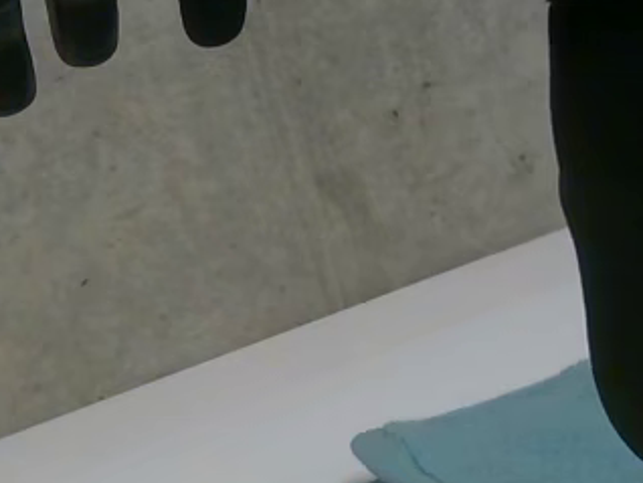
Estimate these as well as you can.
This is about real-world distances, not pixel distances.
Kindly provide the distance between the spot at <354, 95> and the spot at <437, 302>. around 19.3 centimetres
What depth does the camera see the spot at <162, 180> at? around 66.1 centimetres
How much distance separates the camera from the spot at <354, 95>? around 71.8 centimetres
